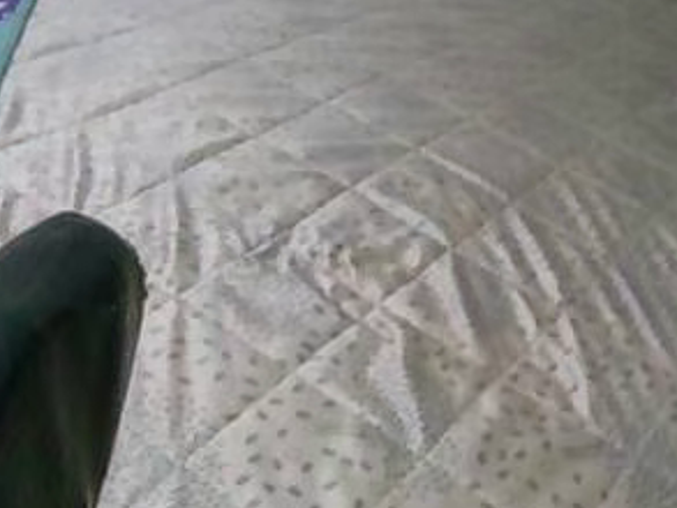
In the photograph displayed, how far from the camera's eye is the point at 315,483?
53.7 centimetres

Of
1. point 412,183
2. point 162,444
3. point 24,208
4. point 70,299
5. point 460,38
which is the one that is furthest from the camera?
point 460,38

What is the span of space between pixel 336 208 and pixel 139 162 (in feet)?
0.514

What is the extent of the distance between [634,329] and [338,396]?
0.836 feet

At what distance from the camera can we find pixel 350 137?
0.832 m

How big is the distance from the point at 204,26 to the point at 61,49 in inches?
6.08

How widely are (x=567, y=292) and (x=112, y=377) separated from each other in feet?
2.175

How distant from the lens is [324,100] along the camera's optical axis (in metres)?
0.872

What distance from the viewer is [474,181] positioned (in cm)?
82.3

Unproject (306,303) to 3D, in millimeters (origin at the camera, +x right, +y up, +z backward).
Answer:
(-21, -35, -652)

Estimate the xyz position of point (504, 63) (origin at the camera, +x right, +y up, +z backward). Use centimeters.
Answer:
(18.4, 20.9, -102.5)

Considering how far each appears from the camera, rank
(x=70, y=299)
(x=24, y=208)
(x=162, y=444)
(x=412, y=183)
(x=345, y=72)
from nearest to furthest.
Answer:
1. (x=70, y=299)
2. (x=162, y=444)
3. (x=24, y=208)
4. (x=412, y=183)
5. (x=345, y=72)

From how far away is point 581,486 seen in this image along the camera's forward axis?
0.576 m

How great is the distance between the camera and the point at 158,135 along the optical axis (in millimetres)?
769

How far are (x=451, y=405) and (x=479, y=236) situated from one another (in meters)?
0.192

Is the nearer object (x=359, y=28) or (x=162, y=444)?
(x=162, y=444)

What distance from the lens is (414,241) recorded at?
73.4 cm

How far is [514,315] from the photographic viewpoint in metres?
0.689

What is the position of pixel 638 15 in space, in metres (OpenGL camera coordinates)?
(0.404, 0.320, -1.242)

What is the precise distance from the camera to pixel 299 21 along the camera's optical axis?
0.990m

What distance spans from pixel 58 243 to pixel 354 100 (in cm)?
80.9

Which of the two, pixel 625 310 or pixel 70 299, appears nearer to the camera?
pixel 70 299

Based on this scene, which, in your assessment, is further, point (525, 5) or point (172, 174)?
point (525, 5)
